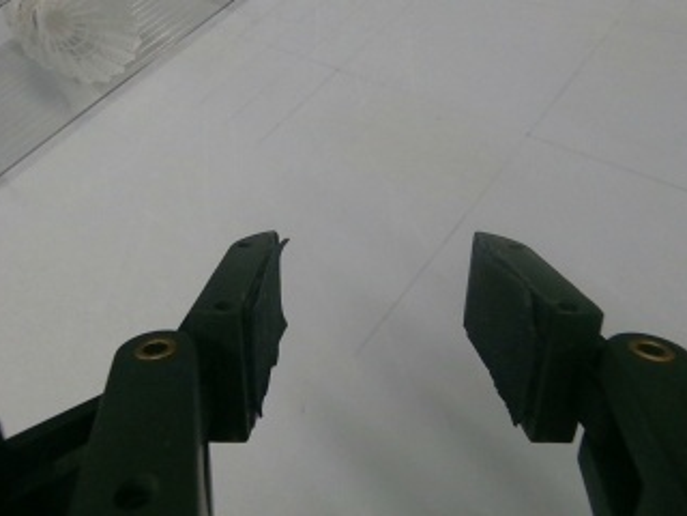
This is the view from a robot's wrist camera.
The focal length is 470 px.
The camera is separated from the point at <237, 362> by 2.9 in.
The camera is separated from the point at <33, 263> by 9.4 in.
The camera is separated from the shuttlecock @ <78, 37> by 12.6 in.
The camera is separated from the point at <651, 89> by 9.0 in.
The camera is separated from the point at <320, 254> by 8.2 in.
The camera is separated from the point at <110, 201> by 9.9 in.
